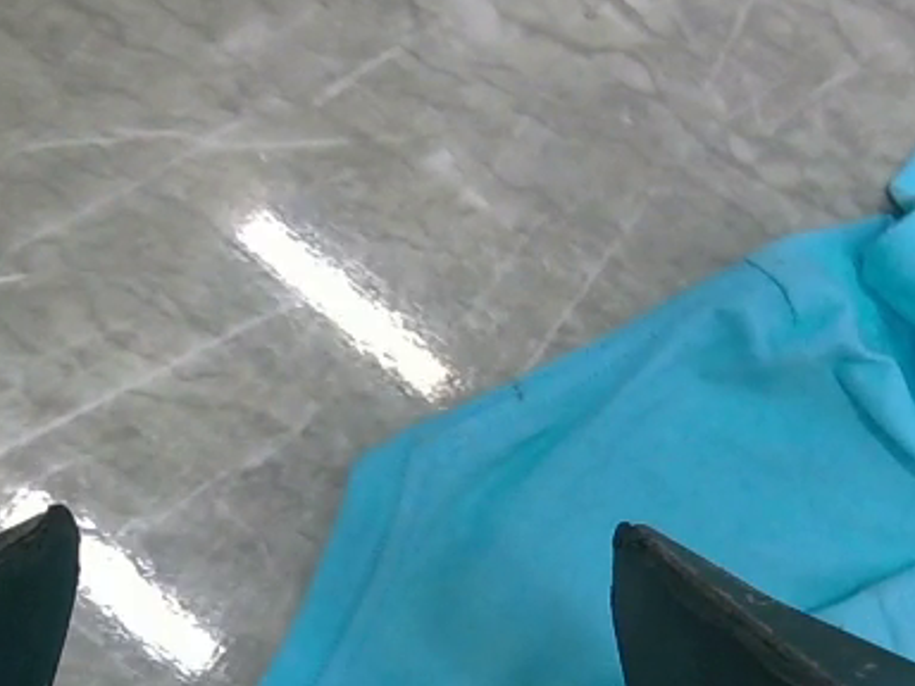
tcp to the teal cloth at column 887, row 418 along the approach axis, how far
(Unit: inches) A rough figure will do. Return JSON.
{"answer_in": 4}
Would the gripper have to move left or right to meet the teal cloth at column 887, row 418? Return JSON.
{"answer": "right"}
